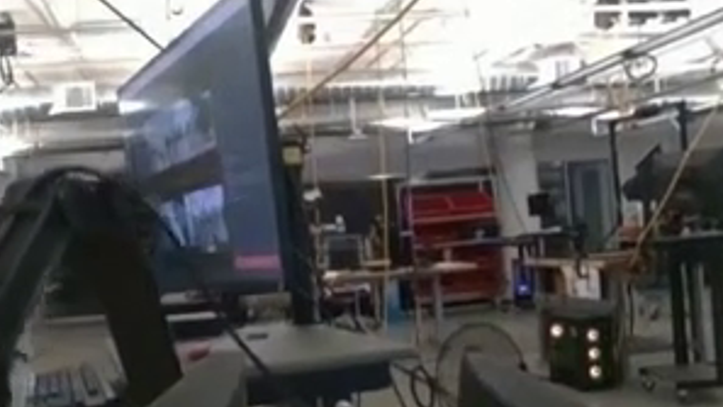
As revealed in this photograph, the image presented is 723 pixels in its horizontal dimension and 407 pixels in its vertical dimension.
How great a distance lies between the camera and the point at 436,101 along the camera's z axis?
18.248 ft

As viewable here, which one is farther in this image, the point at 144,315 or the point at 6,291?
the point at 144,315

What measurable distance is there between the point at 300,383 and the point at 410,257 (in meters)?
4.20

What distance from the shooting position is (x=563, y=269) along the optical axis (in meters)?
5.36

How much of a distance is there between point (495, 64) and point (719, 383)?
2.47m

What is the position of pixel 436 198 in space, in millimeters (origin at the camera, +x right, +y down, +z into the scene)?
(494, -25, 5493)

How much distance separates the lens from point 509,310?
5.46m

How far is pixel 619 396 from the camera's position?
471.6 centimetres

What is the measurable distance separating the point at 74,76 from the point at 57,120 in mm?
324

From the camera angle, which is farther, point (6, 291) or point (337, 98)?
point (337, 98)

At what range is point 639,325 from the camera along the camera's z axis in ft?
17.44

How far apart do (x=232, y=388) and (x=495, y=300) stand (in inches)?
216.55

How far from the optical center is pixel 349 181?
5.40 meters

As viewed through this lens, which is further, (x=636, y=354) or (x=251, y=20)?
(x=636, y=354)

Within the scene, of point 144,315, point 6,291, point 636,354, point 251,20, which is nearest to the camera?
point 6,291

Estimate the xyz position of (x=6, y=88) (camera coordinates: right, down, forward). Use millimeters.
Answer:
(-2315, -744, 4944)

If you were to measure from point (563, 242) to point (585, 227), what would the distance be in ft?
0.62

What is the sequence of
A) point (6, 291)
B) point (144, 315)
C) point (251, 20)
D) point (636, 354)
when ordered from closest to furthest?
point (6, 291) → point (144, 315) → point (251, 20) → point (636, 354)

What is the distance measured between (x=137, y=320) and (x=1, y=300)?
21.6cm

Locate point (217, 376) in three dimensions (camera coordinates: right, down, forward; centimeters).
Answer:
(-1.8, 2.1, 9.5)

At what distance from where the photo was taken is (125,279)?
63.7 cm

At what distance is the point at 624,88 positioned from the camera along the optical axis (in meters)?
5.79

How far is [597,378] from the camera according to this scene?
16.015 feet
